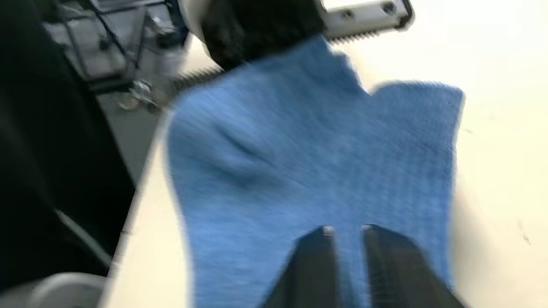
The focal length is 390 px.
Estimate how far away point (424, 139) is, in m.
0.13
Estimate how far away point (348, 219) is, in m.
0.14
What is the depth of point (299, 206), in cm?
14.6
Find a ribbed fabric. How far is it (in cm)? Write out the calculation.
Position in the image: (282, 150)
Edges: (184, 220), (452, 184)
Size in the image = √((452 − 184)² + (220 − 184)²) = 270 px
True size ≈ 9.6 cm
Depth = focal length × true size ÷ size in the image = 390 × 9.6 ÷ 270 = 13.9 cm
